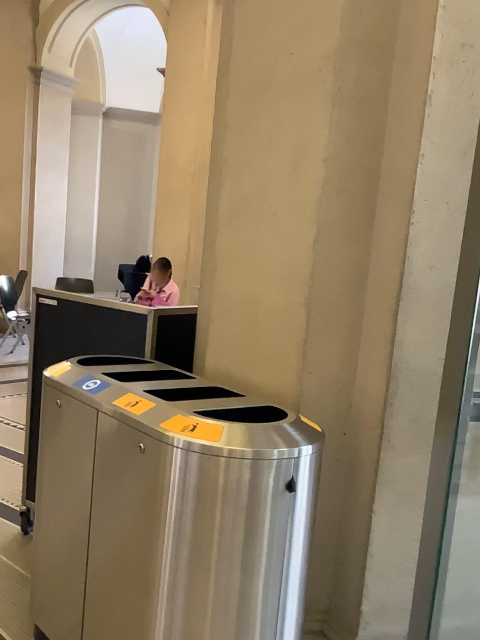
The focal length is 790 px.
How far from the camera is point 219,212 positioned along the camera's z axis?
2.86 metres

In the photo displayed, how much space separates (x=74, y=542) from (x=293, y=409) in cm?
84

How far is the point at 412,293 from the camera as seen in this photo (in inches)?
95.0

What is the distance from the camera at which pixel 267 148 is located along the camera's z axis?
106 inches

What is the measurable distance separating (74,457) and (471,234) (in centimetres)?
137

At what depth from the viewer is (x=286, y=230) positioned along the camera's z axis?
2604 millimetres

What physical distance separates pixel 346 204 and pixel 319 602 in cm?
135

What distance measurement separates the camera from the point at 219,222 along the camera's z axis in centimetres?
286

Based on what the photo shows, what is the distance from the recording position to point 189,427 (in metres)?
2.12

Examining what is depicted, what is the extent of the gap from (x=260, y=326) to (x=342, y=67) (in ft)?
2.85

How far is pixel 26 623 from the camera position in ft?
9.40

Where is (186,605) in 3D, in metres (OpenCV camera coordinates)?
(-0.14, 0.76, 2.06)

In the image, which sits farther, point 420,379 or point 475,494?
point 475,494

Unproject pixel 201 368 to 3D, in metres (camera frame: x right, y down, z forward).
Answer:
(-0.16, 0.20, 3.22)

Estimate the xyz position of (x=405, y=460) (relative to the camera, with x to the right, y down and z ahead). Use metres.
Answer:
(0.52, 0.44, 2.47)

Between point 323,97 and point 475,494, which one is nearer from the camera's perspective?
point 323,97

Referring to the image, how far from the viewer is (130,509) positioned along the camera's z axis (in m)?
2.18

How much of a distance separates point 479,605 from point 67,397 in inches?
62.3

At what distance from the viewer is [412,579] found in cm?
239

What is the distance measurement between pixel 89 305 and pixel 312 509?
1385 mm
